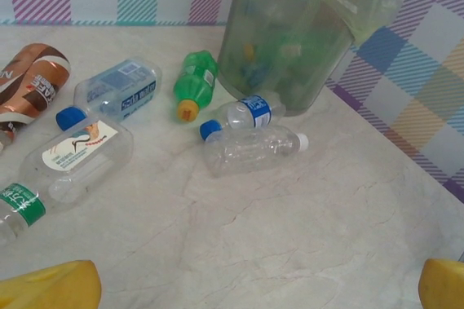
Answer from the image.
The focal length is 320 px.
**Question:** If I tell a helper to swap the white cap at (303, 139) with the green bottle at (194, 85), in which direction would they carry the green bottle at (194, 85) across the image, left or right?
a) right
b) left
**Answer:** a

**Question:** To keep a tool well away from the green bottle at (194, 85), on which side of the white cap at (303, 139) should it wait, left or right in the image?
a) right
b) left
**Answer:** a

